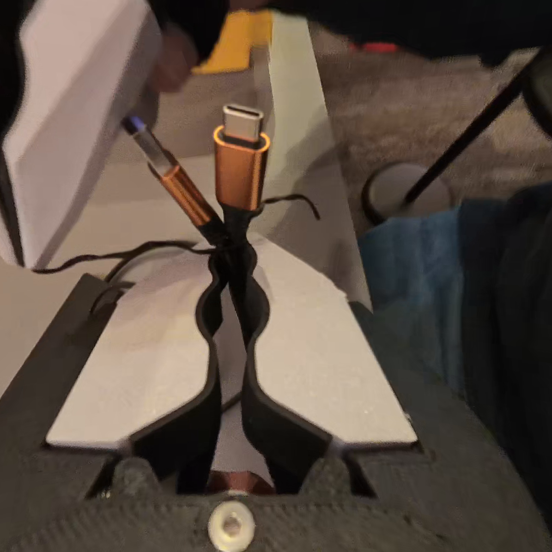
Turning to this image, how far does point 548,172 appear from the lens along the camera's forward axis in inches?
45.53

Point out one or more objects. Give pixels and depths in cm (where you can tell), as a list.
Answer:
- thin black strand [102, 257]
- USB-C plug [239, 171]: 9.1 cm
- USB-A plug [174, 180]: 9.4 cm

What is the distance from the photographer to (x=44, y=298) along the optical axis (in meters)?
0.246

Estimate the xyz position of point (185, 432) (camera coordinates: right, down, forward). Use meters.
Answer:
(-0.017, 0.029, 0.068)

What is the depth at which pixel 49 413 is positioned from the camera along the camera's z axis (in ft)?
0.208

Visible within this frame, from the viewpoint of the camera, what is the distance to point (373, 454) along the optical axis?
0.065 meters

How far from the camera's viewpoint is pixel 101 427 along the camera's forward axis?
0.062 metres

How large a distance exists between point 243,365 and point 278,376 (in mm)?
172

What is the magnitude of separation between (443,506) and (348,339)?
35 millimetres

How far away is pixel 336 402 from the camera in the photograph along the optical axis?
7.2cm

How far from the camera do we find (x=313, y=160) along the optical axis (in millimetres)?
295

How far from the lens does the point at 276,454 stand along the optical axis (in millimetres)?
73

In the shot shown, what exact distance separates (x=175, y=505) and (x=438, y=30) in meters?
0.250

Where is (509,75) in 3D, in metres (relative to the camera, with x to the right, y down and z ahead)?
(0.727, -0.639, 1.273)

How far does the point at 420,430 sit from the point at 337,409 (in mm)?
14
